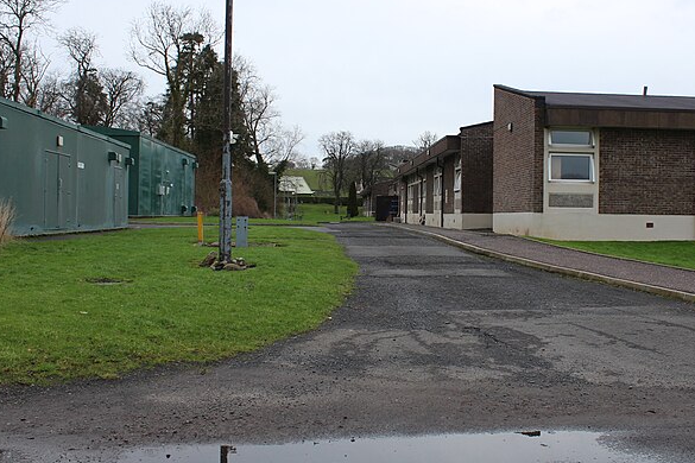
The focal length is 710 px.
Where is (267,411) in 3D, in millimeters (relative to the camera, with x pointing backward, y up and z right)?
(-5422, -1356, -598)

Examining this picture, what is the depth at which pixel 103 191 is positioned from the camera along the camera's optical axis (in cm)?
2416

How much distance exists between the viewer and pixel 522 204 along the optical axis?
26.4 metres

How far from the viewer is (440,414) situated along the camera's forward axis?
212 inches

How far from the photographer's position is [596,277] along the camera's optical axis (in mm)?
14291

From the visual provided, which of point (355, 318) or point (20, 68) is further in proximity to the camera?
point (20, 68)

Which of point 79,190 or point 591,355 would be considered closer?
point 591,355

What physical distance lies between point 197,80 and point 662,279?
4443 cm

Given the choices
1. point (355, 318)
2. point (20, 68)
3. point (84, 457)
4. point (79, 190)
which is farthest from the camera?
point (20, 68)

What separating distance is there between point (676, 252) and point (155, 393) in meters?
20.2

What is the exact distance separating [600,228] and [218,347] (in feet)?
67.9

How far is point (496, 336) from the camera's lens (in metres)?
8.52

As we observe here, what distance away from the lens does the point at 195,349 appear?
7.35 meters

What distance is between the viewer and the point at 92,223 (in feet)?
76.0

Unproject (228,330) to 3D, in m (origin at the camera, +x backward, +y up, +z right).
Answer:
(-8.20, -1.13, -1.35)

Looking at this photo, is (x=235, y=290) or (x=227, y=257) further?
(x=227, y=257)

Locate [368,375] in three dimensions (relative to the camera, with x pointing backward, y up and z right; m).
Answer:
(-6.58, -1.33, 0.20)

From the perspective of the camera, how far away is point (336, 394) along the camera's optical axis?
5.92 metres

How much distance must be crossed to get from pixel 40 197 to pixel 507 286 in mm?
12945

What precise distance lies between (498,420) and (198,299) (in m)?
5.40

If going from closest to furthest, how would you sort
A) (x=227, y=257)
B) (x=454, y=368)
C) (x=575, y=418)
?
(x=575, y=418), (x=454, y=368), (x=227, y=257)

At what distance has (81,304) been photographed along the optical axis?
8.89 m

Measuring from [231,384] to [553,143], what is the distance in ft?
70.3
